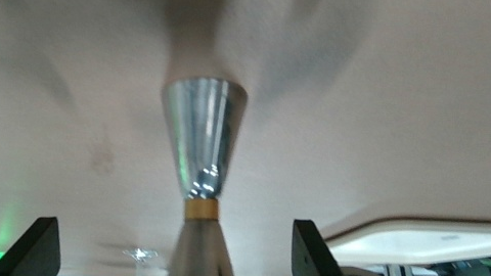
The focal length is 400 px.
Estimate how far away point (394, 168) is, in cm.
26.6
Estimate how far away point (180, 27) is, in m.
0.14
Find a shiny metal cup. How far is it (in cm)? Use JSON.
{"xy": [203, 107], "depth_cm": 17.0}
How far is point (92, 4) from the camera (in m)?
0.13
